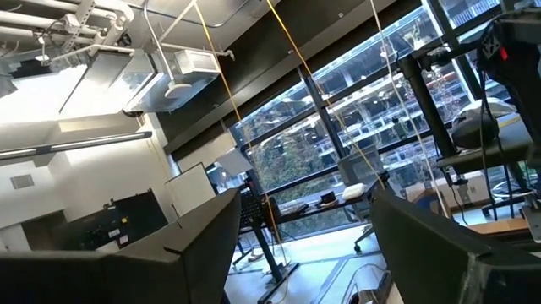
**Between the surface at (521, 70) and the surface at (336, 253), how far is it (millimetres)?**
2680 millimetres

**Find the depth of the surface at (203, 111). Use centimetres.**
389.8 centimetres

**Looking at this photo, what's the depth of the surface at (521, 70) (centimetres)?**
50.1 centimetres

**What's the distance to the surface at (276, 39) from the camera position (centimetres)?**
320.2 centimetres

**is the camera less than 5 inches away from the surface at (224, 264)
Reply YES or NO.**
YES

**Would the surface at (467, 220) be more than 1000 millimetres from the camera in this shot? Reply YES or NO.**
YES

